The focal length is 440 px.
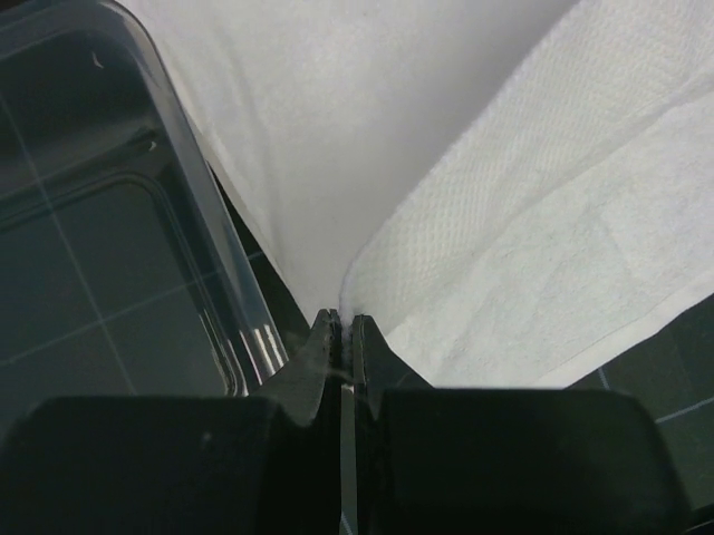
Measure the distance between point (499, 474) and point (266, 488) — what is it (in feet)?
0.061

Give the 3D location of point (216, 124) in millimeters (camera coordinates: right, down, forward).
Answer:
(-95, -98, 294)

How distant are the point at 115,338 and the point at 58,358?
44 mm

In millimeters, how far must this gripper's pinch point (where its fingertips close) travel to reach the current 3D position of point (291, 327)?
161

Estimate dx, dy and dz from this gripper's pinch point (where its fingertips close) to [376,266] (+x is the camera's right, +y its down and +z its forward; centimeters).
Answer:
(1.0, -1.9, 1.0)

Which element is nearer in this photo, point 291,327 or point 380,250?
point 380,250

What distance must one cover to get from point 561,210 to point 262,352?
0.218m

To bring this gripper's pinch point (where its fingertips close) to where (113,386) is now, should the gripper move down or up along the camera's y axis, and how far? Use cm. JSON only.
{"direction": "down", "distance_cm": 6.4}

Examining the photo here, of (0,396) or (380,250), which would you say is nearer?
(380,250)

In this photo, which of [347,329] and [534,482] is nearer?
[534,482]

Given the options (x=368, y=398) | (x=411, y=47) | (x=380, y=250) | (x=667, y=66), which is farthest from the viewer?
(x=411, y=47)

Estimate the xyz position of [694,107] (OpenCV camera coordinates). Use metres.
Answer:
(0.195, -0.094, 0.252)

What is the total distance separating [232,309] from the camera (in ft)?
0.991

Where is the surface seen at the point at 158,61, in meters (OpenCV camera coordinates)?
(-0.098, -0.103, 0.214)

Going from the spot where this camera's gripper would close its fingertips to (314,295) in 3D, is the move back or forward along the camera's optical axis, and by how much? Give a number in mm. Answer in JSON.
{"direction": "forward", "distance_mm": 152}

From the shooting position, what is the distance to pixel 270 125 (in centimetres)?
29.3

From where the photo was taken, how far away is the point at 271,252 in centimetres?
30.0

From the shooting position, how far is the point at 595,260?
28.4cm

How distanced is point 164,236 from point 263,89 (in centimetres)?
12.0

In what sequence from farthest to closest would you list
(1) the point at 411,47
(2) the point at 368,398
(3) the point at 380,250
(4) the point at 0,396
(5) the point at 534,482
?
1. (4) the point at 0,396
2. (1) the point at 411,47
3. (3) the point at 380,250
4. (2) the point at 368,398
5. (5) the point at 534,482

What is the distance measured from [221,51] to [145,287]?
0.551 ft

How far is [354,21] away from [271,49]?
5.8 centimetres

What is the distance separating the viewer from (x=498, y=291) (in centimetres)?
28.8

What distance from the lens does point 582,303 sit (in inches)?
11.42

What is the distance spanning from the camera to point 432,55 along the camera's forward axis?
0.287m

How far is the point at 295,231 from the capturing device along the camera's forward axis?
11.75 inches

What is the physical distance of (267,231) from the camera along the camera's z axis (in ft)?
0.981
